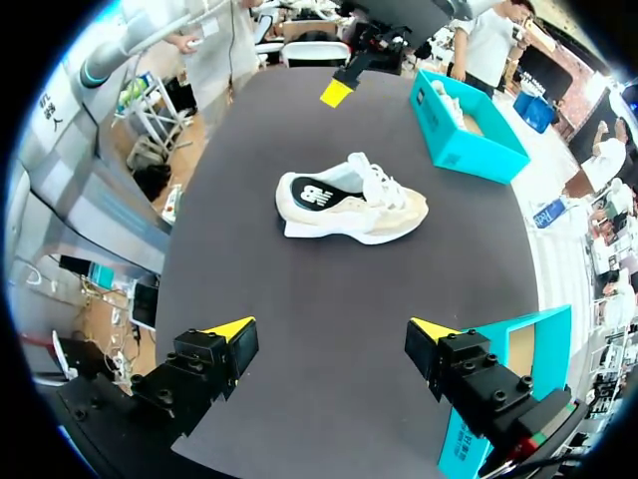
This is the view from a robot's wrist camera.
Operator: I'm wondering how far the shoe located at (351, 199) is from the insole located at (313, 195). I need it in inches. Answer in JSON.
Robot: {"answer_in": 3}
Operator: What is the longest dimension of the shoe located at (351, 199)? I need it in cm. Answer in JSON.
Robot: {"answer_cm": 22}
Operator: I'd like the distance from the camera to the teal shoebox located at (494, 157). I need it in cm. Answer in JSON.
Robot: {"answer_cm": 40}
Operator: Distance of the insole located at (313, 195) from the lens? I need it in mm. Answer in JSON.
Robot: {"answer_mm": 341}
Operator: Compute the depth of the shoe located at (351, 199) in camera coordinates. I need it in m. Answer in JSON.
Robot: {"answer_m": 0.31}
